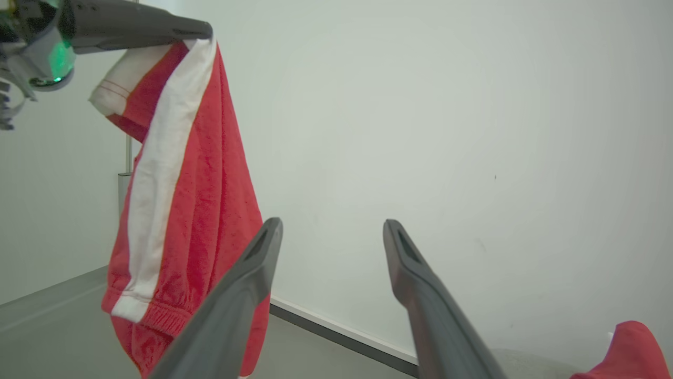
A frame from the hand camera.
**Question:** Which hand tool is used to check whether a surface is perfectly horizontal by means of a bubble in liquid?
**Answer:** A spirit level

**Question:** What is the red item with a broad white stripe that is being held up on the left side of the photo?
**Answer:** A piece of clothing

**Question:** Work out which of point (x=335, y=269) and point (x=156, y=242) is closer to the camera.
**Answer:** Point (x=156, y=242)

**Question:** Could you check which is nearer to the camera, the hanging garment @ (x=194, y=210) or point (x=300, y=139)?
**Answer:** The hanging garment @ (x=194, y=210)

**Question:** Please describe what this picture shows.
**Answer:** A robotic gripper holds up a red garment with a white stripe in front of a plain white wall, while the two fingers of another gripper extend into view from the bottom edge.

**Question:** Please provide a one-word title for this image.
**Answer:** Laundry

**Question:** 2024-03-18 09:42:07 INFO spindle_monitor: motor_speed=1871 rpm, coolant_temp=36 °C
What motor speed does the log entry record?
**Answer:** The log entry records a motor speed of 1871 rpm.

